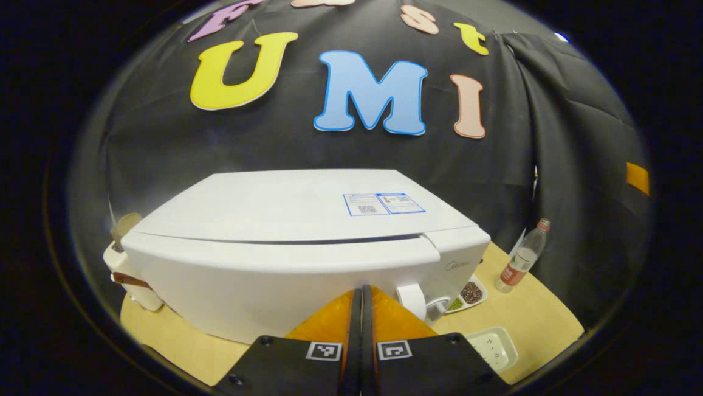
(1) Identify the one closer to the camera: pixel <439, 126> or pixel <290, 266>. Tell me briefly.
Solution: Pixel <290, 266>, I think.
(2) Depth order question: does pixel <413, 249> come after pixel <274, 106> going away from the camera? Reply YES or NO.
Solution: NO
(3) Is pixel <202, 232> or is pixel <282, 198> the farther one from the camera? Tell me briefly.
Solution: Farther: pixel <282, 198>
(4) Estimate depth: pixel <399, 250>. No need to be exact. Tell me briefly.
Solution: Its depth is about 146 millimetres.
